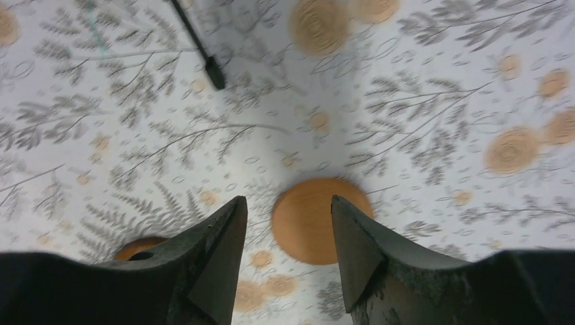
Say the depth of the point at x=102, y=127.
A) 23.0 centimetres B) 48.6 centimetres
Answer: A)
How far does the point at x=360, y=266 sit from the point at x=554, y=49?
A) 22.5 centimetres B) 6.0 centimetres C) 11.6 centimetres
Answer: A)
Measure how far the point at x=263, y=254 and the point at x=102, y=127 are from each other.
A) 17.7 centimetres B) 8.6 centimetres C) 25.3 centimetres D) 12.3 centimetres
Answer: A)
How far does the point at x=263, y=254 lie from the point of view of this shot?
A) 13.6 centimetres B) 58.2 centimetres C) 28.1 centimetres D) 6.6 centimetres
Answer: C)
